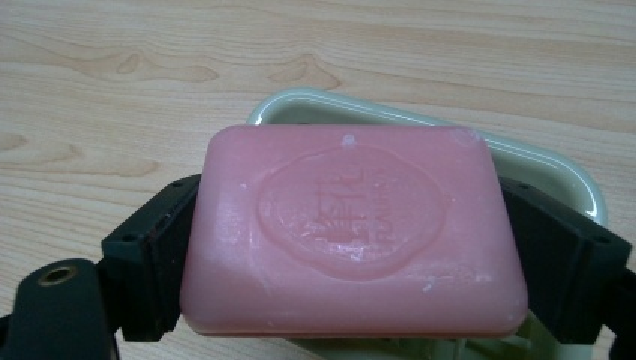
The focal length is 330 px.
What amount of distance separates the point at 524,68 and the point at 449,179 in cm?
11.5

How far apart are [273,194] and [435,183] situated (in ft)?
0.13

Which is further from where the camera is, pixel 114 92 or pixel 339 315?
pixel 114 92

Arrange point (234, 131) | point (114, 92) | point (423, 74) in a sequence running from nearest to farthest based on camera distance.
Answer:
point (234, 131)
point (423, 74)
point (114, 92)

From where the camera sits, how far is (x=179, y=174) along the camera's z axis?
0.515ft

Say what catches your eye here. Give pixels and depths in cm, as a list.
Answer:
- pale green soap dish (578,183): 10.1 cm

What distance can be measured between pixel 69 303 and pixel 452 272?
0.239 feet

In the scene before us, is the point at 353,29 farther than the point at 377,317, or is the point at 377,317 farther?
the point at 353,29

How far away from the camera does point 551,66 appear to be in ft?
0.50

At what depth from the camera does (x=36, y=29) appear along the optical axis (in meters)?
0.21

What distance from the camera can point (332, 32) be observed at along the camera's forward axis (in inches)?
7.01

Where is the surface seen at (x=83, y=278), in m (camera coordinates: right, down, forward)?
(-0.044, 0.018, 0.061)

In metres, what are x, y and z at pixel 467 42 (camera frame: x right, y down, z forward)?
(0.077, -0.070, 0.165)

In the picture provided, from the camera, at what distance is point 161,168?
6.28 inches

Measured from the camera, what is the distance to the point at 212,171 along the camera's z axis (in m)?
0.08

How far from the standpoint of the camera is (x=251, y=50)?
18.0cm

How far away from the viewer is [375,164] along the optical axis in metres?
0.08

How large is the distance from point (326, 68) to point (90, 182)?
132 millimetres
